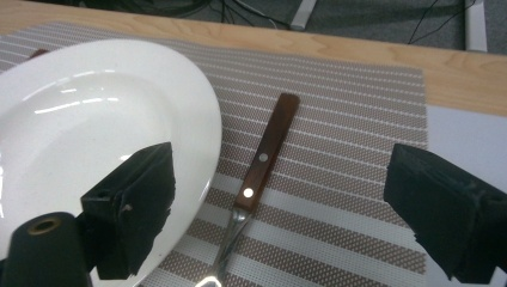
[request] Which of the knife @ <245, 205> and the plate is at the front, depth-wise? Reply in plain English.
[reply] The knife is closer to the camera.
